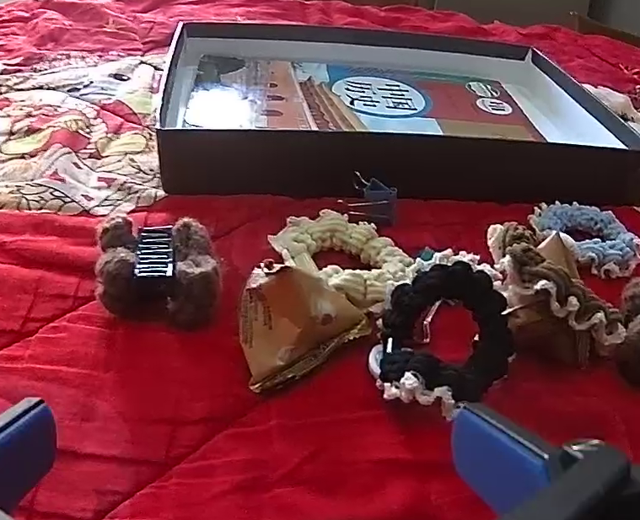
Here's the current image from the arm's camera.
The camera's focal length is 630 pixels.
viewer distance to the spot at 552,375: 9.7 inches
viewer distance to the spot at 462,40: 20.7 inches
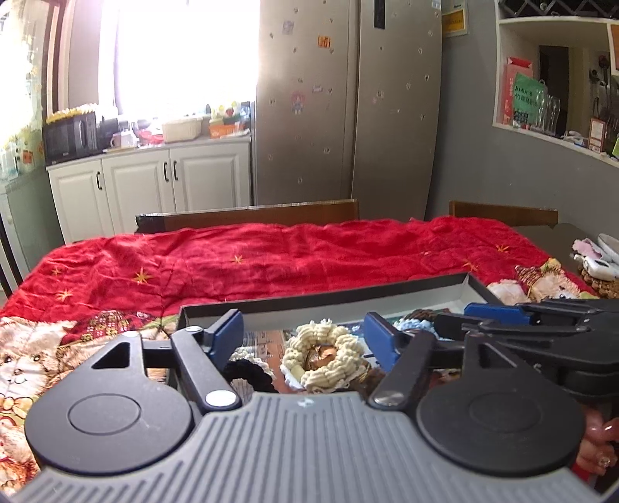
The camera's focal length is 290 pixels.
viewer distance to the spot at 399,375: 2.7 inches
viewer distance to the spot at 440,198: 56.4 inches
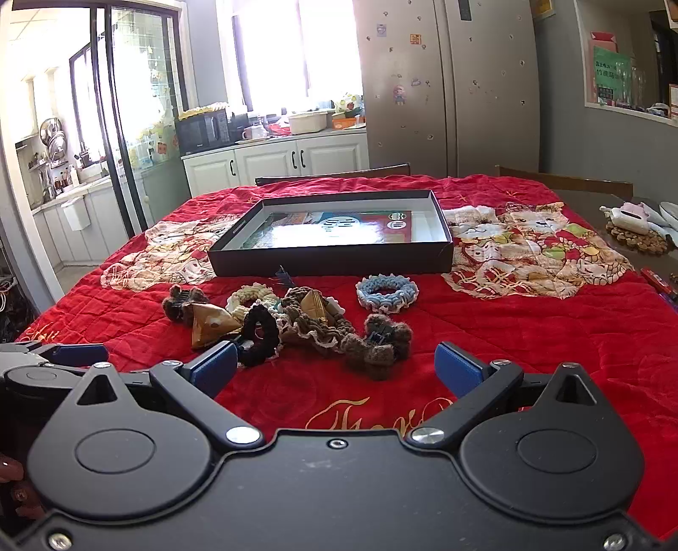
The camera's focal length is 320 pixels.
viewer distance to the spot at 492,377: 3.1 inches
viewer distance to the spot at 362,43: 47.8 inches
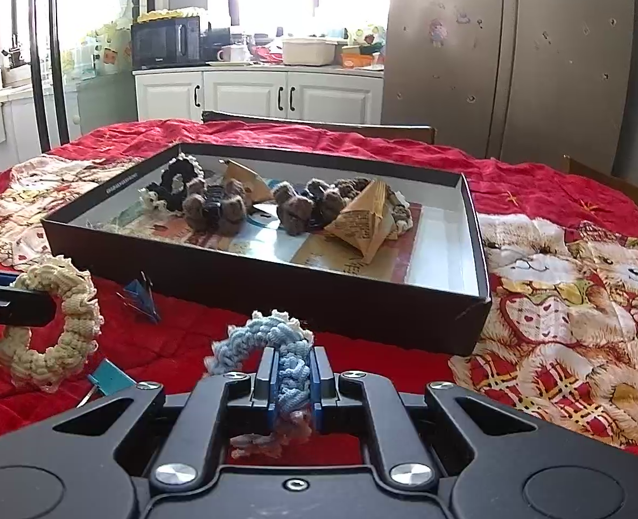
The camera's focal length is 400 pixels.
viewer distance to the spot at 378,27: 66.0 inches
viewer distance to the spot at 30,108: 74.8 inches
